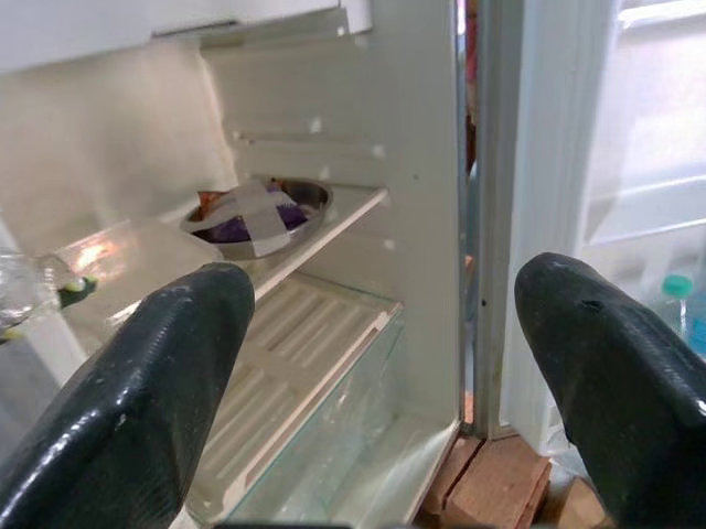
**Give me the range from the camera to the surface at (116,249).**
Around 45.0 centimetres.

**From this vantage point, how far off is the surface at (376,347)?**
60.5 centimetres or so.

**The surface at (98,133) and the surface at (495,336): which of them is farther from the lens?**
The surface at (495,336), I'd say.

**Tell me how far into the scene the surface at (556,88) sits, measured from the camera.**
38.7 centimetres, roughly.

**Estimate the camera's range to the surface at (552,141).**
41.2 centimetres.

